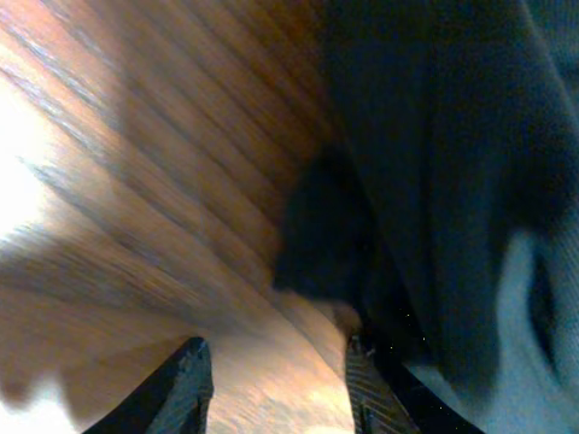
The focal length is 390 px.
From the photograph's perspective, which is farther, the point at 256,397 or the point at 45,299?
the point at 256,397

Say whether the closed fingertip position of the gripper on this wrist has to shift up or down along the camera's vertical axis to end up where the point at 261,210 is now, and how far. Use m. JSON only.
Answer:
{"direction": "up", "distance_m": 0.035}

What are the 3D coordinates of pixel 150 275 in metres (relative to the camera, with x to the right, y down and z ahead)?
(-0.031, 0.013, 0.087)

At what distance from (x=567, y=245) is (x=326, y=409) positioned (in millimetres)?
80

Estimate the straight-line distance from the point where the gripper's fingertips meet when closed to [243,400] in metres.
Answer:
0.021

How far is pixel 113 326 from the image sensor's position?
8.6cm

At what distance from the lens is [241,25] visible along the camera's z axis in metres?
0.084

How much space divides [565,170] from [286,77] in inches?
2.60

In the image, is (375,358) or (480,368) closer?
(375,358)

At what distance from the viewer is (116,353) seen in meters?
0.088

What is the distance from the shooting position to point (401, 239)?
3.77 inches

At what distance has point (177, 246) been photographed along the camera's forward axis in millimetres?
88

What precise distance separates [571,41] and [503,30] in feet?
0.119

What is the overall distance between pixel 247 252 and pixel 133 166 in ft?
0.109

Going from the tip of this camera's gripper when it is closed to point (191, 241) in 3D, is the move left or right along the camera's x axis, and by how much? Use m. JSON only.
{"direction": "left", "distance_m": 0.019}

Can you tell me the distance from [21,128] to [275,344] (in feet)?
0.254

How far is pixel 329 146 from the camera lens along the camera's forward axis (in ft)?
0.323

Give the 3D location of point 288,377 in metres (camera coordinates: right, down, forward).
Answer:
(0.000, 0.046, 0.111)

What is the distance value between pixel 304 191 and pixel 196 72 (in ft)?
0.121

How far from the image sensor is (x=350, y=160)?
0.322 ft

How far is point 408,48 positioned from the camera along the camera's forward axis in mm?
86

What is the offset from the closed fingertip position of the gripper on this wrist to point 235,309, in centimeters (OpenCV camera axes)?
(-1.0, -1.1, 0.3)

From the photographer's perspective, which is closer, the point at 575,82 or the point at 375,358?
the point at 375,358

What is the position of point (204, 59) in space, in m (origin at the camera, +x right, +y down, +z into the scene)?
(-0.018, -0.033, 0.082)

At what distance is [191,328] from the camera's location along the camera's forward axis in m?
0.094
